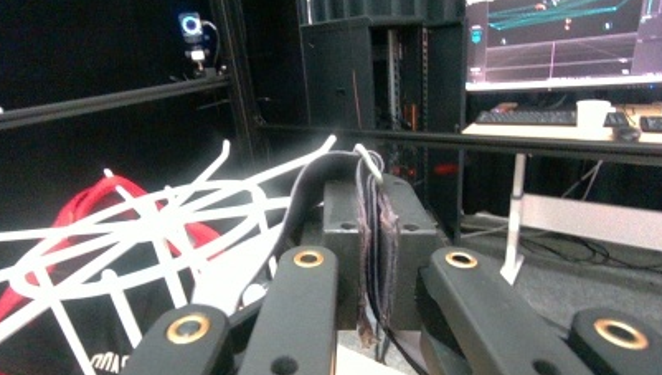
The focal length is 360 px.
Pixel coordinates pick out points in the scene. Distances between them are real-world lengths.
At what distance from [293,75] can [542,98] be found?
0.937 meters

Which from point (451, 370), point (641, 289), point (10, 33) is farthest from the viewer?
point (641, 289)

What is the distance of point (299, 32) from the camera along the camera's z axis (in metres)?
1.232

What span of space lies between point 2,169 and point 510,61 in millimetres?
1617

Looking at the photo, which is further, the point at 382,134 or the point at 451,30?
the point at 451,30

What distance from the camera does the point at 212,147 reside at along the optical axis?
1.439 meters

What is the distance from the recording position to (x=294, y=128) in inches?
52.47

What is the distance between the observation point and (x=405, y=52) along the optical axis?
1899 mm

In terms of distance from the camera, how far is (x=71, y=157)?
3.430ft

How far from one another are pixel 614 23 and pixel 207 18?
1.385 metres

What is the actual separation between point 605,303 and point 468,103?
0.954 meters

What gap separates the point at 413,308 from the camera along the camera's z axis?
0.083 m

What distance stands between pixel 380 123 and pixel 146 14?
122.1cm

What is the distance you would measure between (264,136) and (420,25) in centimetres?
94.2

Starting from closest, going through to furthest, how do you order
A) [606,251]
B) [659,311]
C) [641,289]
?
[659,311] → [641,289] → [606,251]

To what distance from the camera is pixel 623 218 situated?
1314 millimetres

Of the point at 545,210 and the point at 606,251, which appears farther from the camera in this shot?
the point at 606,251

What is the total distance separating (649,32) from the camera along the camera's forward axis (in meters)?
1.091

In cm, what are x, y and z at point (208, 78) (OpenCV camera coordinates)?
(-45.4, -40.6, 132.9)

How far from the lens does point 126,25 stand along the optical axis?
1.136 metres

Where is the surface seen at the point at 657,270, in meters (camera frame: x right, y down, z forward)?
(1.401, 0.354, 1.540)

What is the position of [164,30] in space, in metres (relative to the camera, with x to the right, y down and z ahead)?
(-0.580, -0.546, 1.237)

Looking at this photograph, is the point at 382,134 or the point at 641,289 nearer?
the point at 382,134
